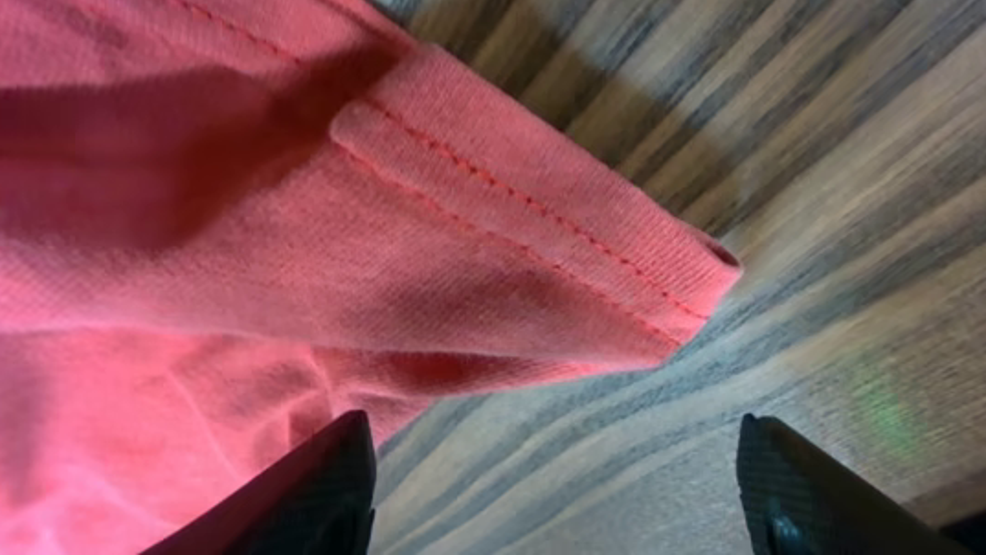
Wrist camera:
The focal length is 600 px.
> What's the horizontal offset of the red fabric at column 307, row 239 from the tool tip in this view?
Left by 1 inch.
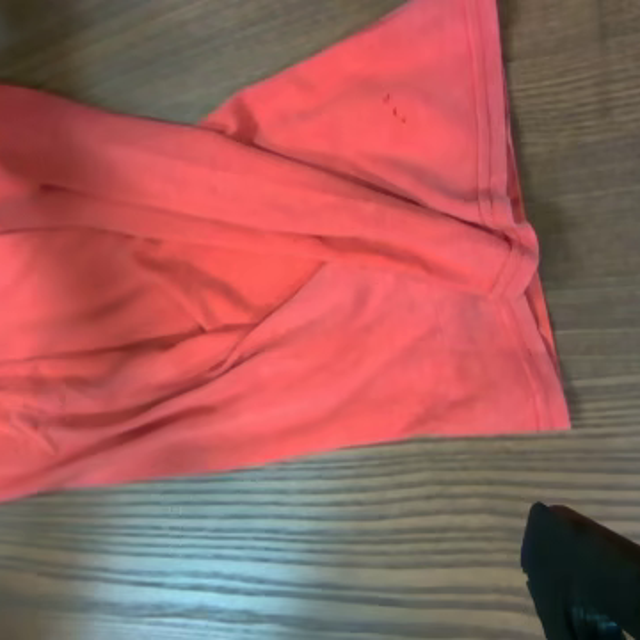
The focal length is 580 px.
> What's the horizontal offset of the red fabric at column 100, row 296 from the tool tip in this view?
Left by 5 inches.
